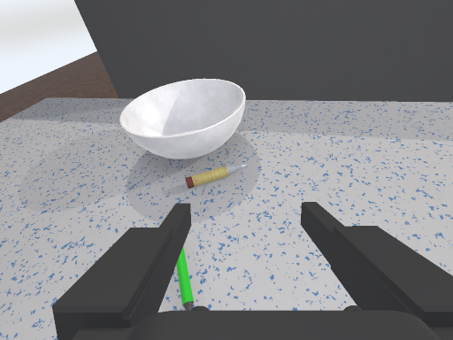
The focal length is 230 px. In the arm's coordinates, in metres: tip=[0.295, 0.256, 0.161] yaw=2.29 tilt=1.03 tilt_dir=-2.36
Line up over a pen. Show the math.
Pen: at (184, 282)
Where the gripper would land if lowered straight down: (252, 276)
Offset right in the picture ≈ -0.060 m
Offset up in the picture ≈ -0.007 m
Picture right, in the arm's axes = (cos(yaw), sin(yaw)) = (cos(2.29), sin(2.29)) = (-0.659, 0.752)
Picture up, in the arm's axes = (-sin(yaw), cos(yaw)) = (-0.752, -0.659)
Move = offset right · picture right + offset up · picture up = -0.060 · (-0.659, 0.752) + (-0.007) · (-0.752, -0.659) = (0.045, -0.041) m
New position = tip + move = (0.295, 0.256) + (0.045, -0.041) = (0.340, 0.215) m
Length of the move = √(0.045² + (-0.041)²) = 0.061 m
Lined up already (within 0.02 m)? 0.061 ≥ 0.02, so no
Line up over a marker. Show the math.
Marker: at (211, 175)
Where the gripper would land if lowered straight down: (252, 276)
Offset right in the picture ≈ -0.043 m
Offset up in the picture ≈ 0.129 m
Picture right, in the arm's axes = (cos(yaw), sin(yaw)) = (cos(2.29), sin(2.29)) = (-0.659, 0.752)
Picture up, in the arm's axes = (-sin(yaw), cos(yaw)) = (-0.752, -0.659)
Move = offset right · picture right + offset up · picture up = -0.043 · (-0.659, 0.752) + 0.129 · (-0.752, -0.659) = (-0.069, -0.117) m
New position = tip + move = (0.295, 0.256) + (-0.069, -0.117) = (0.226, 0.139) m
Length of the move = √((-0.069)² + (-0.117)²) = 0.136 m
Lined up already (within 0.02 m)? 0.136 ≥ 0.02, so no
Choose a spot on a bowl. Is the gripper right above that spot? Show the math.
Bowl: at (185, 117)
Where the gripper would land if lowered straight down: (252, 276)
Offset right in the picture ≈ -0.102 m
Offset up in the picture ≈ 0.292 m
Picture right, in the arm's axes = (cos(yaw), sin(yaw)) = (cos(2.29), sin(2.29)) = (-0.659, 0.752)
Picture up, in the arm's axes = (-sin(yaw), cos(yaw)) = (-0.752, -0.659)
Move = offset right · picture right + offset up · picture up = -0.102 · (-0.659, 0.752) + 0.292 · (-0.752, -0.659) = (-0.152, -0.269) m
New position = tip + move = (0.295, 0.256) + (-0.152, -0.269) = (0.143, -0.013) m
Length of the move = √((-0.152)² + (-0.269)²) = 0.309 m
Lined up (within 0.02 m)? 0.309 ≥ 0.02, so no
